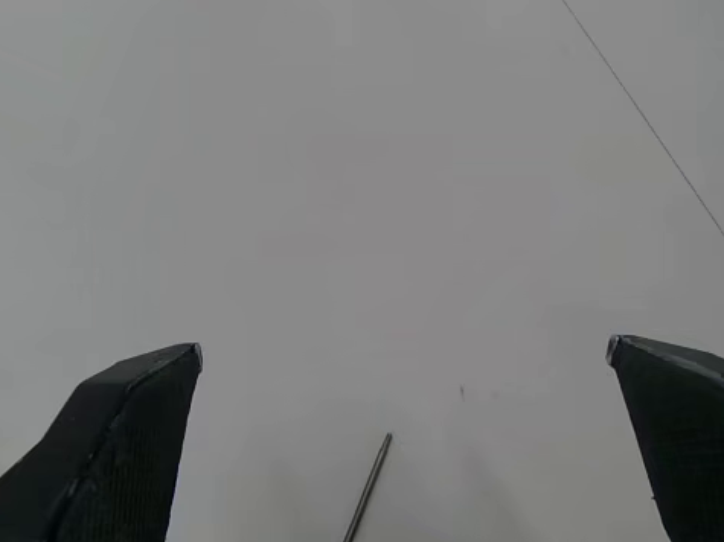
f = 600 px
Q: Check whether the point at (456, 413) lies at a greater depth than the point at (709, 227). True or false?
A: false
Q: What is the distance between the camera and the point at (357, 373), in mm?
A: 242mm
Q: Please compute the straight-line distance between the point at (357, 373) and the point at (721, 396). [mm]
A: 177mm
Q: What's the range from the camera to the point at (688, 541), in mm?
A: 78mm
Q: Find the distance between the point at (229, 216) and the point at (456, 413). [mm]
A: 128mm
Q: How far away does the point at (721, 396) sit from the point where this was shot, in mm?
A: 72mm
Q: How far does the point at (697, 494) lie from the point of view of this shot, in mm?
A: 76mm
